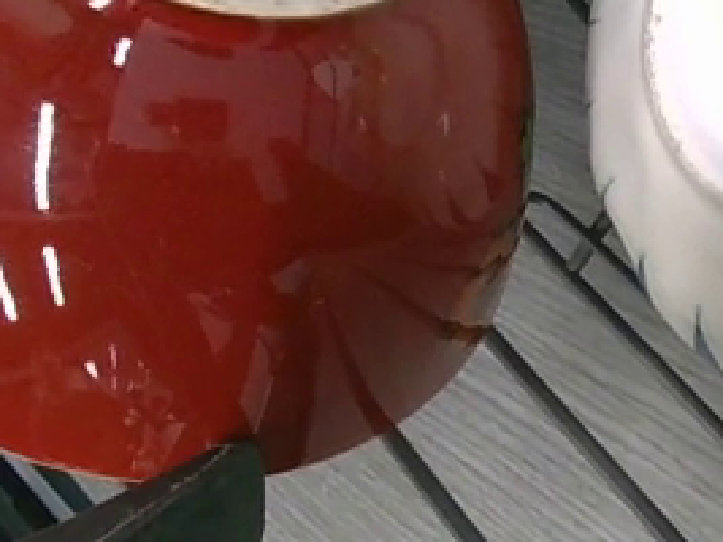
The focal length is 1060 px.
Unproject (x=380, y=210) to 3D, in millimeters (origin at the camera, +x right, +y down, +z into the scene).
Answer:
(3, -8, 138)

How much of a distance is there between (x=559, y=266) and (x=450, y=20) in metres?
0.11

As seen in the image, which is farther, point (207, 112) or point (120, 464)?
point (120, 464)

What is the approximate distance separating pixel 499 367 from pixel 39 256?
0.460ft

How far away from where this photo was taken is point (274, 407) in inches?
5.81

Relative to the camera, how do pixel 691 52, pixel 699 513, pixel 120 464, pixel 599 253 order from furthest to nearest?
pixel 599 253 → pixel 699 513 → pixel 120 464 → pixel 691 52

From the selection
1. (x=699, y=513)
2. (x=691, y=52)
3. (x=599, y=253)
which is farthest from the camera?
(x=599, y=253)

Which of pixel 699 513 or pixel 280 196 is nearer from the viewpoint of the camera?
pixel 280 196

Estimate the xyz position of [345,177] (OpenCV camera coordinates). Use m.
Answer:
(-0.001, -0.011, 0.134)

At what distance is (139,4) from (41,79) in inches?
0.54

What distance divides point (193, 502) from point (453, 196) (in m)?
0.05

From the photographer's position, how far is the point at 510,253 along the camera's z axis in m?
0.16

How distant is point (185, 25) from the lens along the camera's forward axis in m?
0.13

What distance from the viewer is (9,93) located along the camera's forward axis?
12.8cm

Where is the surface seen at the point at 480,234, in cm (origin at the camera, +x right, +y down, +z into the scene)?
(1.7, -0.5, 15.0)

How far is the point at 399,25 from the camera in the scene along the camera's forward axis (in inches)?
5.31

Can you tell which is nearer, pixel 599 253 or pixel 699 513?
pixel 699 513

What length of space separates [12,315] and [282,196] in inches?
1.41

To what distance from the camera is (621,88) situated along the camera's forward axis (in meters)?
0.14

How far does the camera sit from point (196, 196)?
0.13m

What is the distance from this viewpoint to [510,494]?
0.820 ft

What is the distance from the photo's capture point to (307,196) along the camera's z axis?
0.13 metres

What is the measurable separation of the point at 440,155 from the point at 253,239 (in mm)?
26
